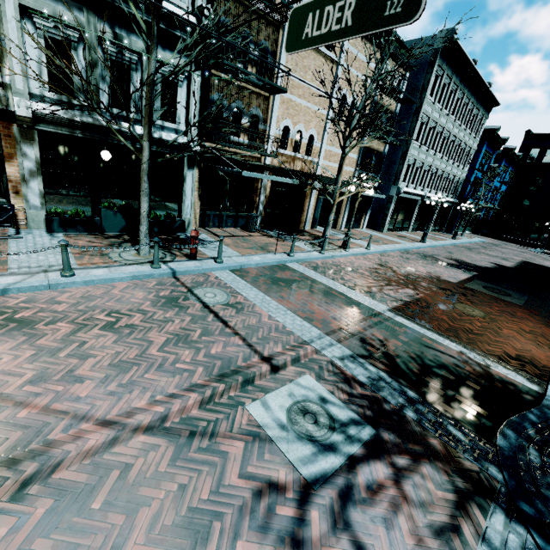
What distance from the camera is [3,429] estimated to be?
3.07 metres

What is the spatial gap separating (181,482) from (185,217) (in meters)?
10.6

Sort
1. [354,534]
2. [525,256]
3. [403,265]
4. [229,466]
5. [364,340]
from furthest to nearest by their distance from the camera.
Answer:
[525,256], [403,265], [364,340], [229,466], [354,534]

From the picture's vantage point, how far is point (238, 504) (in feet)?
9.11

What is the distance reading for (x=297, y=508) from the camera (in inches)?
111

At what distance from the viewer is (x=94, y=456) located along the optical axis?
9.72 ft

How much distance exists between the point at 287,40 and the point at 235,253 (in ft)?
24.2

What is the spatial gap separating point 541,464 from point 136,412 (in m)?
5.57

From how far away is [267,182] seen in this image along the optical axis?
1464 cm

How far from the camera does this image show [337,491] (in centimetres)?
306

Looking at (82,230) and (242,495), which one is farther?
(82,230)

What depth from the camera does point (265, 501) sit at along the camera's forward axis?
2840 mm

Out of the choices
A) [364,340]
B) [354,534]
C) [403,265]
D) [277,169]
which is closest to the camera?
[354,534]

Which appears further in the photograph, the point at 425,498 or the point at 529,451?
the point at 529,451

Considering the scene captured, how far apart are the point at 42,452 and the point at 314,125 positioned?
16670mm

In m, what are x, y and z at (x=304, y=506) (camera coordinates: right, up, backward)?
(0.31, -2.41, -2.86)

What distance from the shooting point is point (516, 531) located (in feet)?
9.76

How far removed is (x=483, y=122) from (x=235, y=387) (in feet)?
122

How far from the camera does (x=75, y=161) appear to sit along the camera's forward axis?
9094 mm

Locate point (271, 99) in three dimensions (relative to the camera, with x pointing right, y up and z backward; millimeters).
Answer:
(-183, 8308, -13000)

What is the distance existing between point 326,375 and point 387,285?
6.41 metres

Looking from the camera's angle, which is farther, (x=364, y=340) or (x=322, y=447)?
(x=364, y=340)

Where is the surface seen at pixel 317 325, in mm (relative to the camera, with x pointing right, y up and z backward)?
(1003, -1185, -6484)
